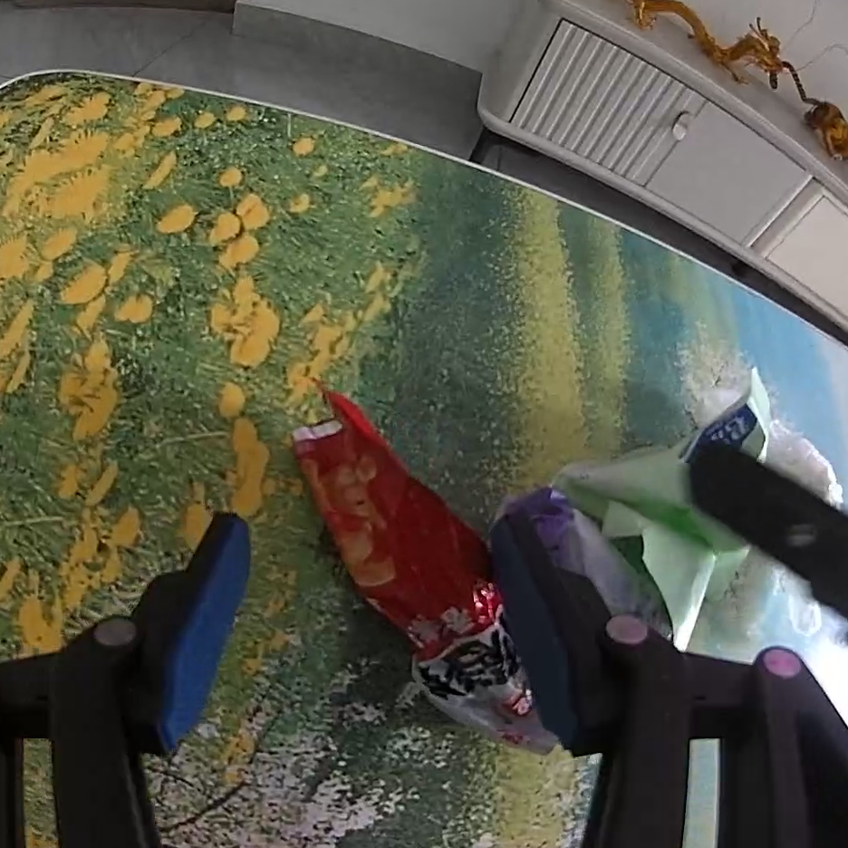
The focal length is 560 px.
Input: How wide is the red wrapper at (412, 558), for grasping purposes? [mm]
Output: 28 millimetres
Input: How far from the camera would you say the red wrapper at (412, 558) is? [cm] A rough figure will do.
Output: 13 centimetres
